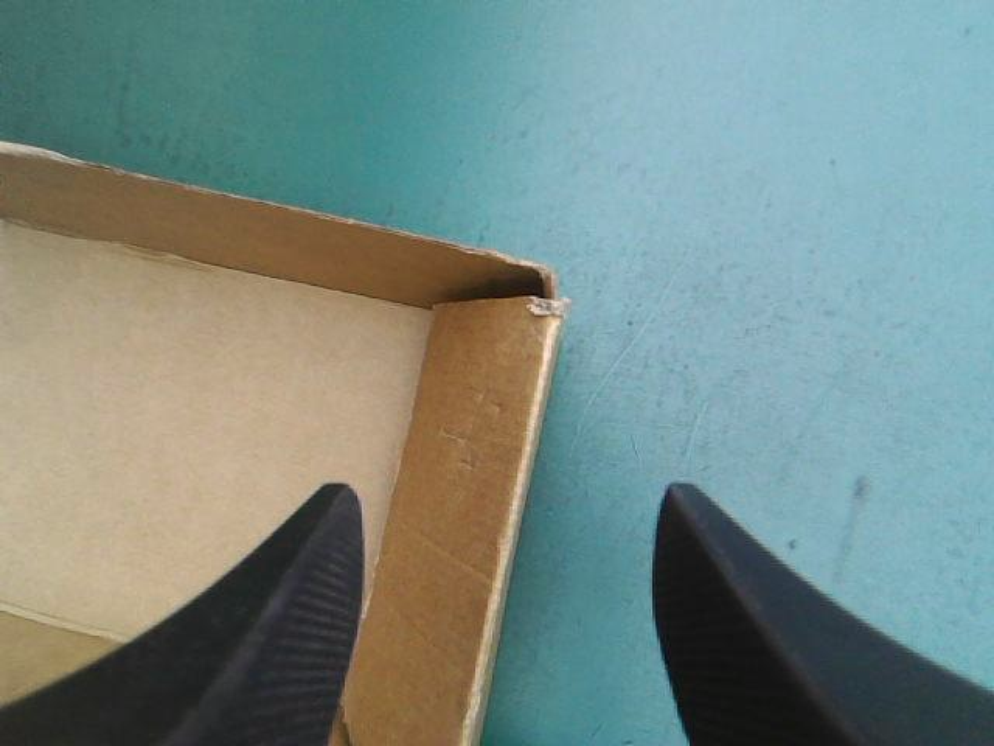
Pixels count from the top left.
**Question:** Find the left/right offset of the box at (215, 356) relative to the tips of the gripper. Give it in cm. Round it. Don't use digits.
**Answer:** Left by thirteen centimetres

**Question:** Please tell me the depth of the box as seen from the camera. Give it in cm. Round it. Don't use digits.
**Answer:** Thirty-six centimetres

